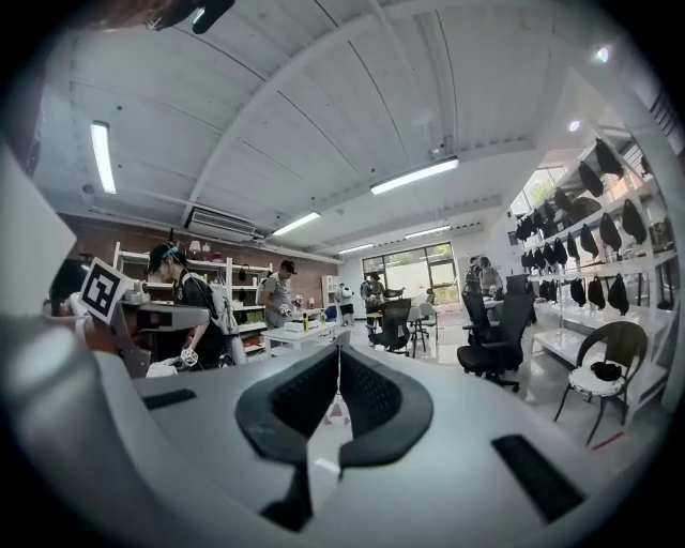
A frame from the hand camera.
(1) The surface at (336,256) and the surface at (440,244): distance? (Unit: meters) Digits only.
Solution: 3.4
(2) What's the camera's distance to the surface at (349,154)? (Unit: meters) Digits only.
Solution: 1.8
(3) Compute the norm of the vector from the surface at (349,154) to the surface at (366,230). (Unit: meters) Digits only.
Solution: 2.7
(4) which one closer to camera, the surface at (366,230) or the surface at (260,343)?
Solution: surface at (260,343)
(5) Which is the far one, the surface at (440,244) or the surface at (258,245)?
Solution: surface at (440,244)
